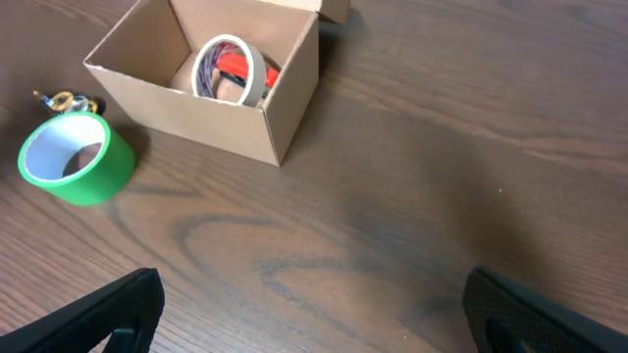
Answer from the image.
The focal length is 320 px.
Sideways and up-down adjustment to point the claw at the red utility knife?
A) right: 9.8 cm, down: 3.5 cm B) left: 9.8 cm, down: 3.5 cm C) left: 9.8 cm, up: 3.5 cm D) right: 9.8 cm, up: 3.5 cm
-> C
How far off are the gripper fingertips from the box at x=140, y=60?
A) 36.8 cm B) 67.7 cm
-> A
The green tape roll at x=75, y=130 right of the gripper?
A) No B) Yes
-> A
By how much should the gripper move forward to bring its tips level with the red utility knife?
A) 33.1 cm B) 69.3 cm C) 15.8 cm
-> A
how much further forward from the gripper tips to the green tape roll
A) 56.5 cm B) 26.6 cm C) 38.7 cm
-> B
